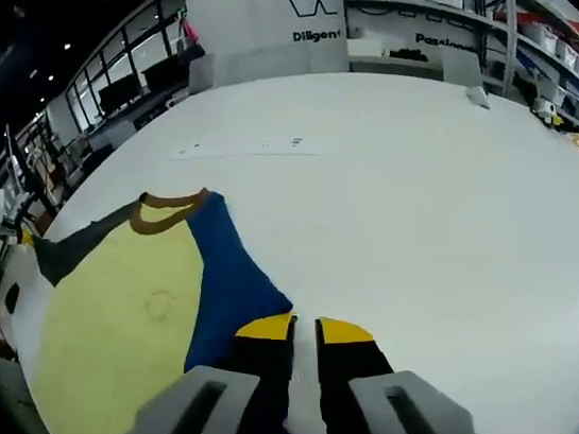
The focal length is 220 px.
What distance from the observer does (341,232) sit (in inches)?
7.61

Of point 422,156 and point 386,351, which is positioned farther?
point 422,156

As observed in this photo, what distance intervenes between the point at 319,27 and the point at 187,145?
228.0 centimetres

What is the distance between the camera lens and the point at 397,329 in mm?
126

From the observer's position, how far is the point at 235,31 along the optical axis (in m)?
1.714

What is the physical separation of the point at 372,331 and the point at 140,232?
0.270 m

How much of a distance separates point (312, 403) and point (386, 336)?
0.216 feet

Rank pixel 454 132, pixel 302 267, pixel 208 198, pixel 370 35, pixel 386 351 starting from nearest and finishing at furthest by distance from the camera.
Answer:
pixel 386 351 → pixel 302 267 → pixel 208 198 → pixel 454 132 → pixel 370 35

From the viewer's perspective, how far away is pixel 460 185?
20.5 centimetres

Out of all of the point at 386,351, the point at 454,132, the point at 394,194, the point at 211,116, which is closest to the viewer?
the point at 386,351

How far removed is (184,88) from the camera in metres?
1.990

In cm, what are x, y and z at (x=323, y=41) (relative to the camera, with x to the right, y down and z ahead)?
(33.0, -184.3, 180.3)

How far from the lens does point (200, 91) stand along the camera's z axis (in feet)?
5.948

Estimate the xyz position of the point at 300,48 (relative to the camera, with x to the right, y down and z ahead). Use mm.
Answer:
(37, -756, 794)

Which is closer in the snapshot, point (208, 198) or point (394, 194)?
point (394, 194)

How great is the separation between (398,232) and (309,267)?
0.085m

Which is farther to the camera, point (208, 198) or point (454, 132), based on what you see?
point (454, 132)

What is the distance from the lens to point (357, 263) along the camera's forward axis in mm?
169

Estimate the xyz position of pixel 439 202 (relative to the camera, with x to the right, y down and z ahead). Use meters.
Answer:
(0.154, -0.015, 0.194)

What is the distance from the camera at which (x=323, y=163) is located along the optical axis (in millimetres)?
272

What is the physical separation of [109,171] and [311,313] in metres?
0.630

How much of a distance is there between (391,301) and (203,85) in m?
2.290

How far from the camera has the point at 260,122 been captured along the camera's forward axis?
0.410 meters
